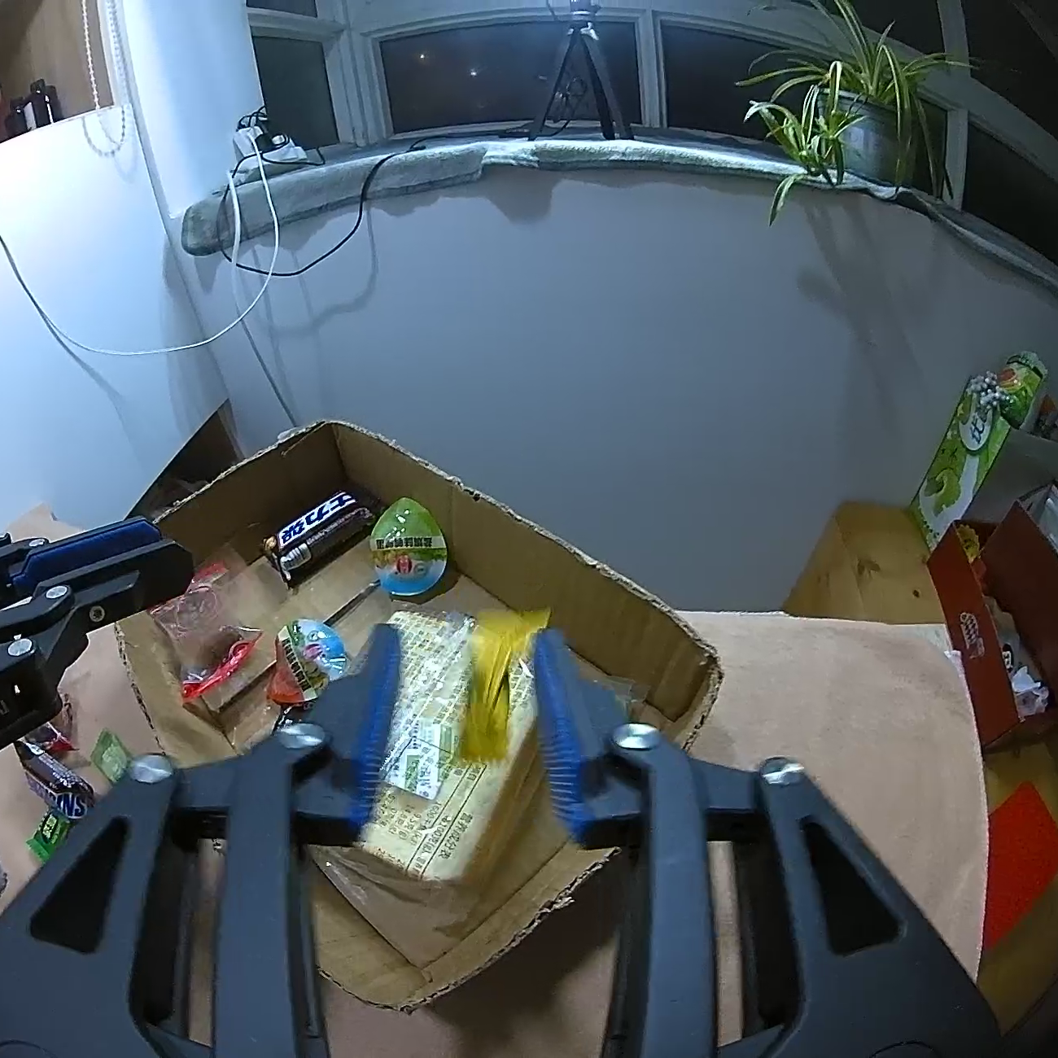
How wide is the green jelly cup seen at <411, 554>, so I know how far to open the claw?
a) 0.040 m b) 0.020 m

a

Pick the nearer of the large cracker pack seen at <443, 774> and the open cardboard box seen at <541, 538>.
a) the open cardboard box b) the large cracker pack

b

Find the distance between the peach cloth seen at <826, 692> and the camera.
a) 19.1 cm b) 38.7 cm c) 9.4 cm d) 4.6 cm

a

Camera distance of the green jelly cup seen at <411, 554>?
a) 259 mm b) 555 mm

a

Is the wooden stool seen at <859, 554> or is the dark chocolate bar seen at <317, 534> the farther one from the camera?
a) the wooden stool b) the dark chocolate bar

a

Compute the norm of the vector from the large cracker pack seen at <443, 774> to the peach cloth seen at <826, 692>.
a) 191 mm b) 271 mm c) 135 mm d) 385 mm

a

